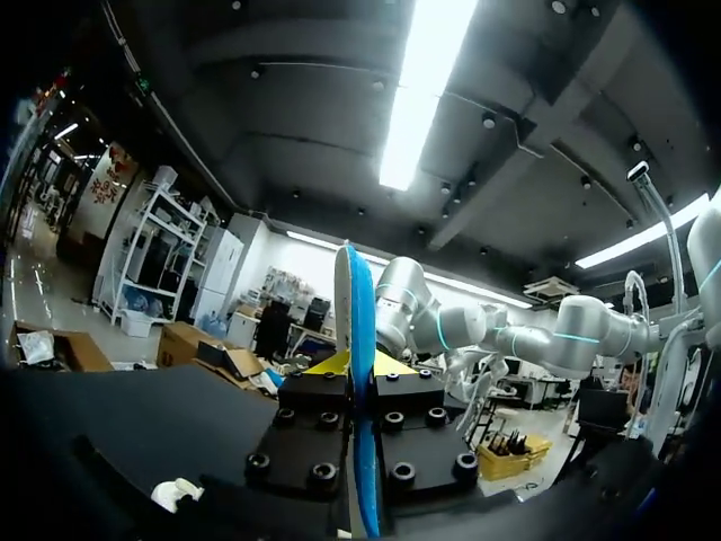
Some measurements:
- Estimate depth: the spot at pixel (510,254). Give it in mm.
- 4469 mm
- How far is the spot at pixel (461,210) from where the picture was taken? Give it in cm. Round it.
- 318 cm
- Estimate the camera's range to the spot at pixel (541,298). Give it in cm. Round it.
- 442 cm
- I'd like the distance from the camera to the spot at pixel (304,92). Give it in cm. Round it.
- 232 cm
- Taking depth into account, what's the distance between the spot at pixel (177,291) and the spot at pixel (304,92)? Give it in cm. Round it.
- 330 cm
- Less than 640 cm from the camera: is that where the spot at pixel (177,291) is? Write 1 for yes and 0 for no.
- 1
